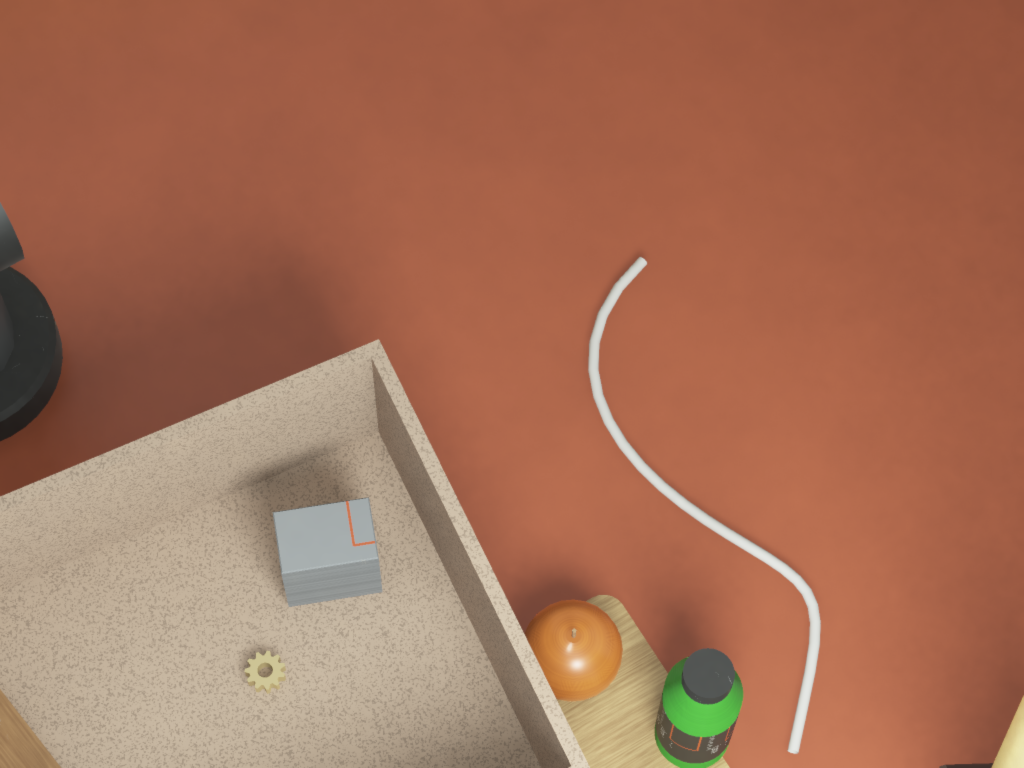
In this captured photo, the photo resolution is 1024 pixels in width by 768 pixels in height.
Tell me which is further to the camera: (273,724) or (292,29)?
(292,29)

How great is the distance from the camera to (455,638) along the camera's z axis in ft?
5.108

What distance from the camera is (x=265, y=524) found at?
62.46 inches

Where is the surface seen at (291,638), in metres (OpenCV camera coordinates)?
(-0.139, 0.160, 1.556)

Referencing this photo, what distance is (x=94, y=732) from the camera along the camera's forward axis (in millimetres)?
1529

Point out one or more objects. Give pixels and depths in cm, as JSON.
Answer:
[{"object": "gear", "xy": [261, 664], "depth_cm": 154.1}]

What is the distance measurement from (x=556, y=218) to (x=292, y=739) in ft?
1.323

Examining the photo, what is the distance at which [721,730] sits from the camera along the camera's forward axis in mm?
1456

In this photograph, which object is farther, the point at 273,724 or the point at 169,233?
the point at 169,233

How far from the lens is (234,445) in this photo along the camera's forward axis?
1.530 m

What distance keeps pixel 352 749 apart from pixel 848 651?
0.318 meters

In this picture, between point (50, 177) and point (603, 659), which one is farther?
point (50, 177)

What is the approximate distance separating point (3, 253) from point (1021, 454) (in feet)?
2.182

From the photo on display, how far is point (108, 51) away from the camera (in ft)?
5.692

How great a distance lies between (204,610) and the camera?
156.3 centimetres

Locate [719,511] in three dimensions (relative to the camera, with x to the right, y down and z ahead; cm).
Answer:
(13.4, 8.2, 159.9)

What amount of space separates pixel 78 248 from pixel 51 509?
0.246 m

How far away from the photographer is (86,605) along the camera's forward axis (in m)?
1.563
